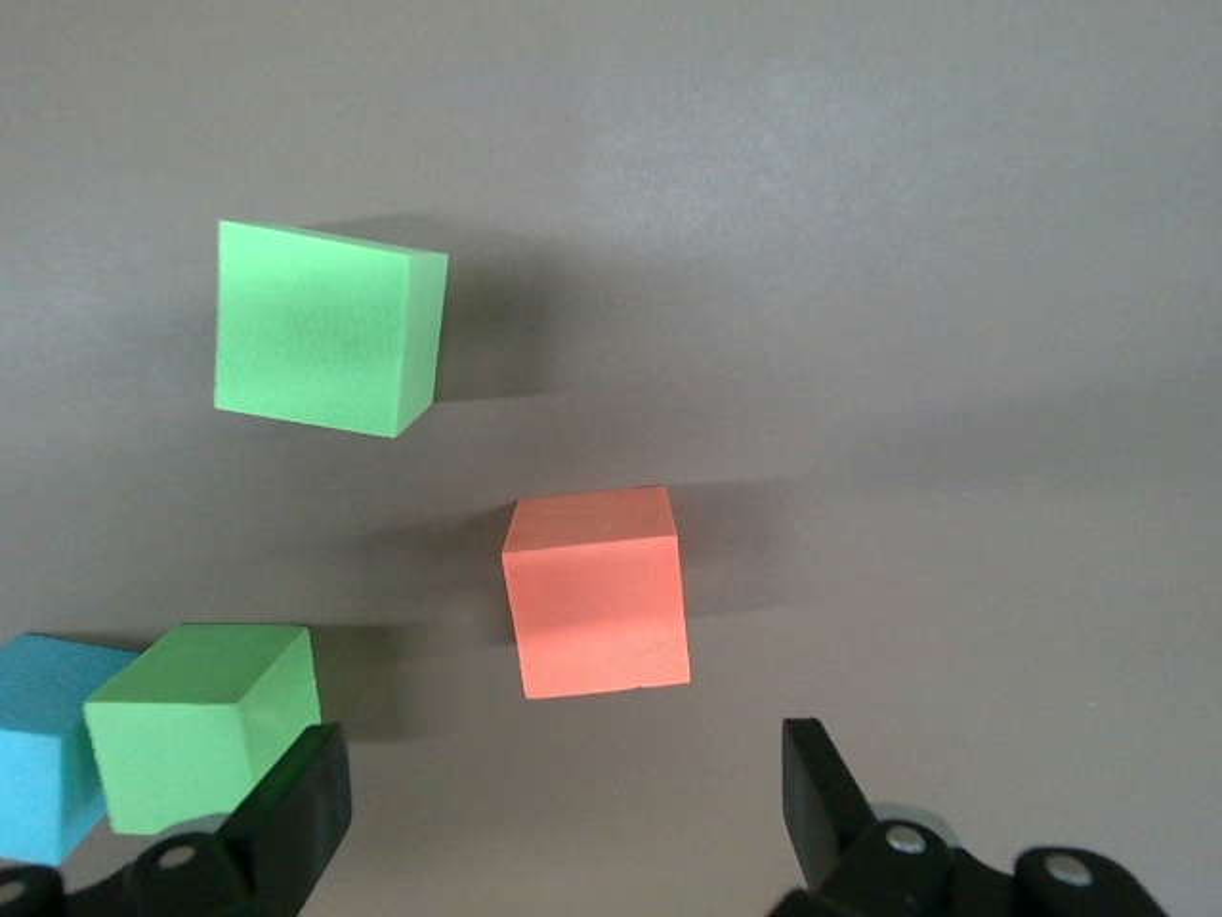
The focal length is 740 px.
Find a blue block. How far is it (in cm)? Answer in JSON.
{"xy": [48, 767], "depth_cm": 28.3}
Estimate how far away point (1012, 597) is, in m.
0.323
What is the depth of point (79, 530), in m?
0.316
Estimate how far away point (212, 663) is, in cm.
30.0
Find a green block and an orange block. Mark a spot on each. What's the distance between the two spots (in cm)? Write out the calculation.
Green block: at (329, 331), depth ≈ 23.5 cm
Orange block: at (596, 595), depth ≈ 26.4 cm
Gap in the image plane ≈ 12.3 cm
Depth gap = 26.4 − 23.5 = 2.9 cm
Straight-line distance = √(gap in the image plane² + depth gap²) = √(12.3² + 2.9²) = 12.6 cm
